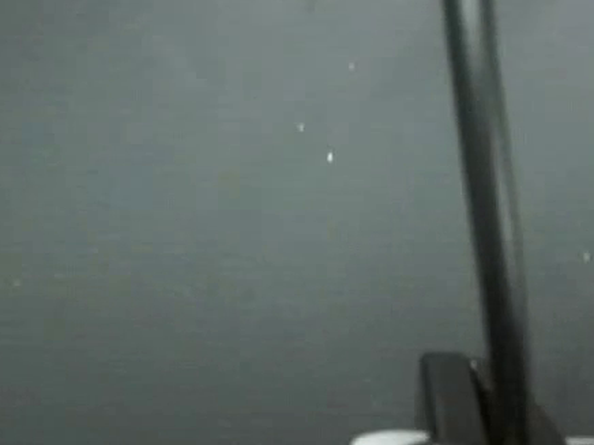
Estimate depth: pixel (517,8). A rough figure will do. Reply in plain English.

The estimated depth of pixel (517,8) from the camera is 30 cm.

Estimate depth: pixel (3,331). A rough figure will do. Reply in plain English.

The estimated depth of pixel (3,331) from the camera is 35 cm.

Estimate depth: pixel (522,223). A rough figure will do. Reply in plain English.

The estimated depth of pixel (522,223) from the camera is 31 cm.

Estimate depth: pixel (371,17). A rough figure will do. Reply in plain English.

The estimated depth of pixel (371,17) from the camera is 31 cm.

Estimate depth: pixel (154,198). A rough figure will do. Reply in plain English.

The estimated depth of pixel (154,198) from the camera is 33 cm.

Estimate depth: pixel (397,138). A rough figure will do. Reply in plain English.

The estimated depth of pixel (397,138) from the camera is 32 cm.

